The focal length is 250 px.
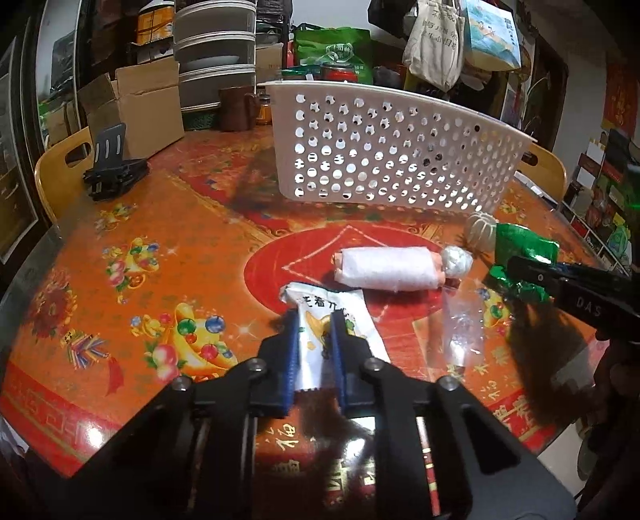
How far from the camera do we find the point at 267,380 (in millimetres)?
73

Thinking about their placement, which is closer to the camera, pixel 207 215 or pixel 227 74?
pixel 207 215

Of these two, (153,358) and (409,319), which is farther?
(409,319)

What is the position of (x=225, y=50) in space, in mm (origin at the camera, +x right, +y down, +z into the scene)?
(-232, -536, 452)

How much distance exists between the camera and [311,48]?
0.869 metres

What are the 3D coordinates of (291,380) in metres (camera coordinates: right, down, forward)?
(-0.007, 0.042, 0.074)

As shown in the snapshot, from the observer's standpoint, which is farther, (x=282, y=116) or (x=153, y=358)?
(x=282, y=116)

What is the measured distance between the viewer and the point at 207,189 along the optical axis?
0.916 ft

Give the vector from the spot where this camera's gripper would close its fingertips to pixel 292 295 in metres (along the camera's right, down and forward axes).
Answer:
(-0.011, -0.012, 0.000)

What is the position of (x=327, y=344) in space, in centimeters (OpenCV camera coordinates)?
(0.7, 4.3, 11.0)

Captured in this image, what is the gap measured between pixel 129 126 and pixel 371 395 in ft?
1.630

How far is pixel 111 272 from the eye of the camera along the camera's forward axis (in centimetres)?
16.7

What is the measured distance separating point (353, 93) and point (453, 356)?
20.1 cm

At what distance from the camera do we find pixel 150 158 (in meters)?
0.390

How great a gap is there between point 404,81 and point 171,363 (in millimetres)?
1418

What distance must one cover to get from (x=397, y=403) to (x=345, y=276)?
0.316 ft

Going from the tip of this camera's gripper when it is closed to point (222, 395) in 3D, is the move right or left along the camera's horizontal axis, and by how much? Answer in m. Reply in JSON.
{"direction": "left", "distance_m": 0.027}

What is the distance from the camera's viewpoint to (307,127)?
0.604 ft

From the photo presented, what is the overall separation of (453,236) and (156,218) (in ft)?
1.046

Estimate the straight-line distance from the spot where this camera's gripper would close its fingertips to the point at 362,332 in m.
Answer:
0.028

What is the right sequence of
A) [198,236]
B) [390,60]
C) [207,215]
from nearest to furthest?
[198,236] < [207,215] < [390,60]

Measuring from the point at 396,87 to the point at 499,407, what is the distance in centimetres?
136.6

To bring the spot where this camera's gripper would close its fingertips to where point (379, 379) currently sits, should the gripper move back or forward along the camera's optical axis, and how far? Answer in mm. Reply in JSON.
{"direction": "back", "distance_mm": 61}

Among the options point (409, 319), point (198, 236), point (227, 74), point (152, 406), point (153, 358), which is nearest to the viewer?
point (152, 406)

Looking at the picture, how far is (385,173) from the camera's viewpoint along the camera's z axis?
21.1 centimetres

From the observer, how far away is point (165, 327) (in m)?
0.137

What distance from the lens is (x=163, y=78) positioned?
1.131ft
